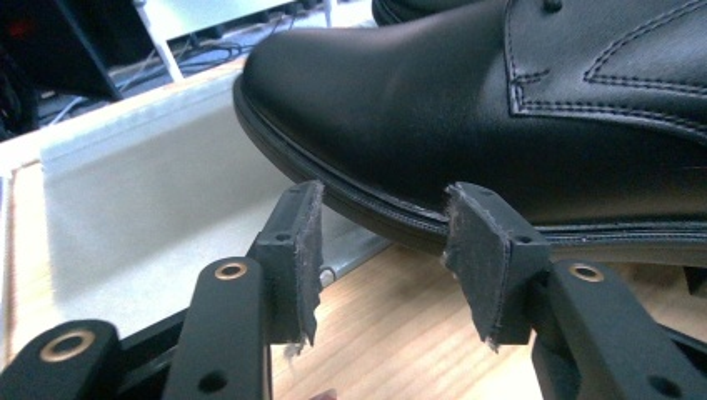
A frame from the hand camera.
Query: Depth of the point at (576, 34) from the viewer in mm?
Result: About 124 millimeters
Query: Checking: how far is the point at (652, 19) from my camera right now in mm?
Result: About 115 millimeters
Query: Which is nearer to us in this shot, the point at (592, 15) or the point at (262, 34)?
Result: The point at (592, 15)
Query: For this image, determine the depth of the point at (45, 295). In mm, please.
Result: About 220 millimeters
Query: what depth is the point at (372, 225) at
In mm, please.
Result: About 151 millimeters
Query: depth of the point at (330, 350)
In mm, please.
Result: About 179 millimeters
